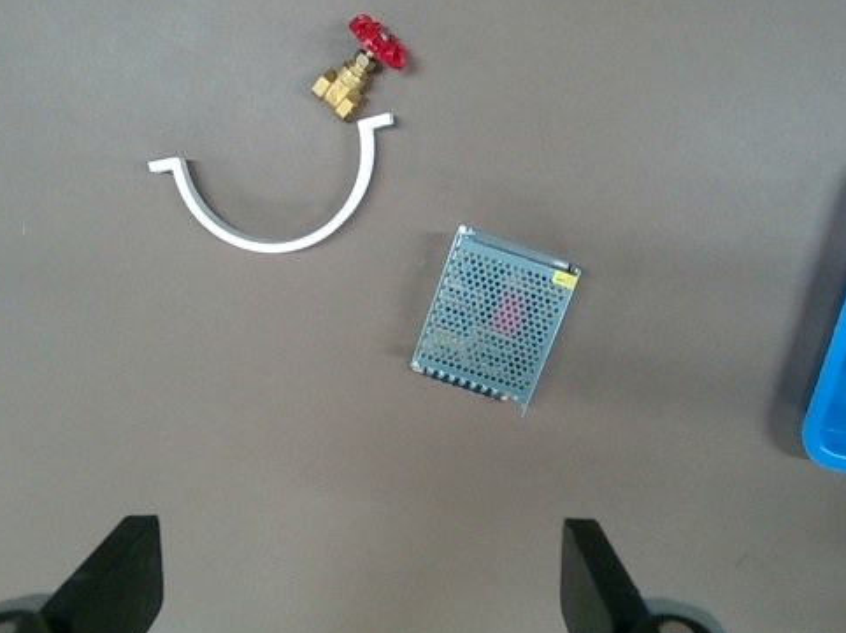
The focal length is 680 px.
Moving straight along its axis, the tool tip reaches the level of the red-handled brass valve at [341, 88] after 38 cm.
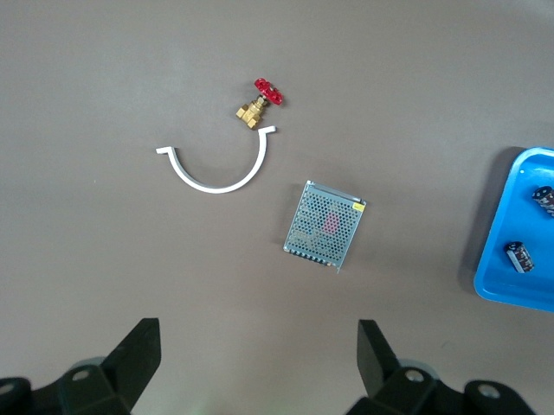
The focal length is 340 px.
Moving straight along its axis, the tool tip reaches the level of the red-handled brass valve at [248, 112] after 38 cm.
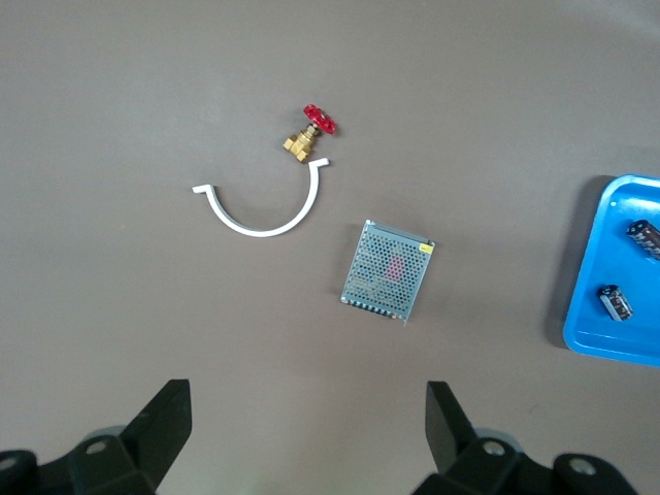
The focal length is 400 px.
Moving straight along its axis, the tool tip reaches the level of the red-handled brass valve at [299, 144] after 41 cm.
